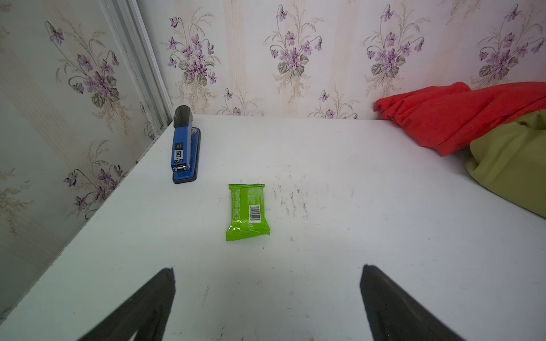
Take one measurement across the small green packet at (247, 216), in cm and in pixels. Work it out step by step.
True span ~ 7.3 cm
Endpoints: (247, 184), (248, 237)
Apparent span = sqrt((248 - 247)**2 + (237 - 184)**2) = 53 px
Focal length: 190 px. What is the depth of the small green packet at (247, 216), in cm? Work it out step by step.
Distance = focal length * true span / apparent span = 190 * 7.3 / 53 = 26.2 cm
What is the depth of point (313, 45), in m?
0.417
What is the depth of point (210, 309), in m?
0.187
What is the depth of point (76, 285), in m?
0.203
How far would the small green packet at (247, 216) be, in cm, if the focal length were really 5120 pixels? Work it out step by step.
Distance = focal length * true span / apparent span = 5120 * 7.3 / 53 = 705.2 cm
